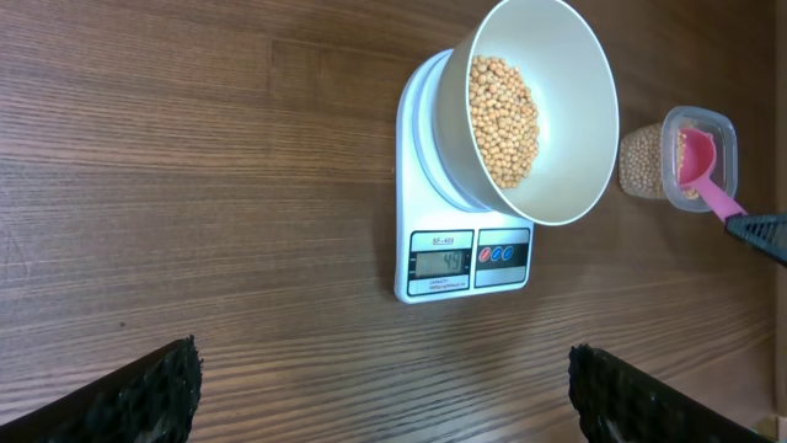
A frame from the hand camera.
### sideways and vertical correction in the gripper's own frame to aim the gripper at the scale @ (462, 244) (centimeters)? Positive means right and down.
[6.0, 9.9]

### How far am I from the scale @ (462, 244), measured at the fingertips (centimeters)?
26.3

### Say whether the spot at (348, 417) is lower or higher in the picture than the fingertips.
lower

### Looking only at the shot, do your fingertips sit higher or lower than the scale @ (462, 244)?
lower

